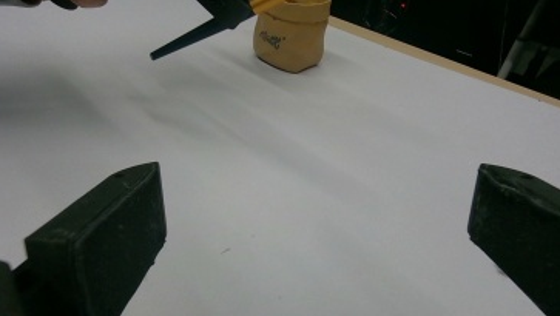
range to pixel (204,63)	0.39 m
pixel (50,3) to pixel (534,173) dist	0.65 m
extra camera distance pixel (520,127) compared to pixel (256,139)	0.05 m
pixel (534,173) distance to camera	0.27 m
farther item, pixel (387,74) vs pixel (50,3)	pixel (50,3)
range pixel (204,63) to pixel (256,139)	0.15 m
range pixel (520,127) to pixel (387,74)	0.15 m
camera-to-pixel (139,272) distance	0.08 m
